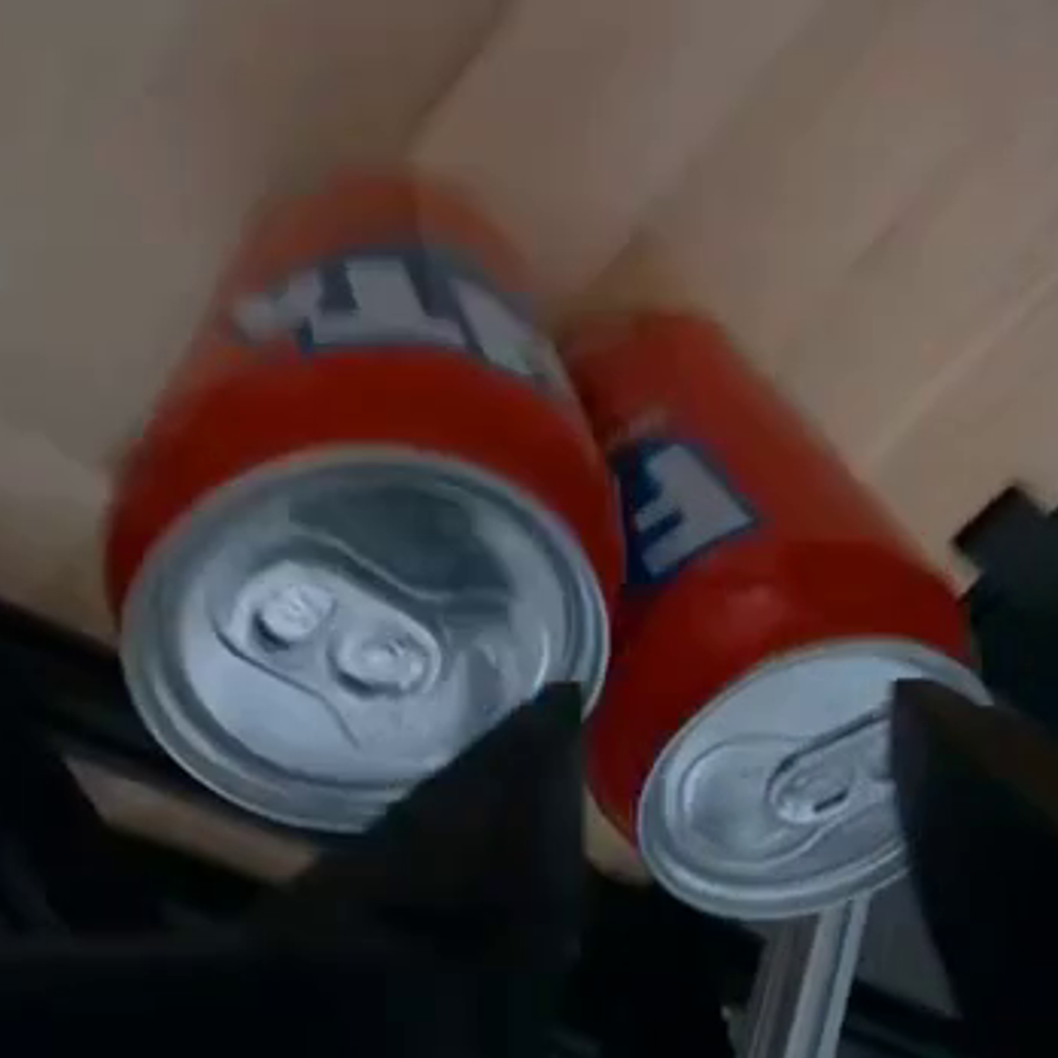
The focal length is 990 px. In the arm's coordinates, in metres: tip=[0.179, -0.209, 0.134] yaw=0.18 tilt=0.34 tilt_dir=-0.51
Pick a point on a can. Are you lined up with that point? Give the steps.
Can: at (363, 551)
Going straight down, the gripper lands at: (625, 532)
Gap right in the picture ≈ -0.037 m
Gap up in the picture ≈ 0.016 m
Picture right, in the arm's axes = (cos(yaw), sin(yaw)) = (cos(0.18), sin(0.18)) = (0.984, 0.179)
Picture up, in the arm's axes = (-sin(yaw), cos(yaw)) = (-0.179, 0.984)
Move = gap right · picture right + gap up · picture up = -0.037 · (0.984, 0.179) + 0.016 · (-0.179, 0.984) = (-0.039, 0.009) m
New position = tip + move = (0.179, -0.209) + (-0.039, 0.009) = (0.140, -0.200) m
Distance to move = √((-0.039)² + 0.009²) = 0.040 m
Lined up (within 0.02 m)? 0.040 ≥ 0.02, so no
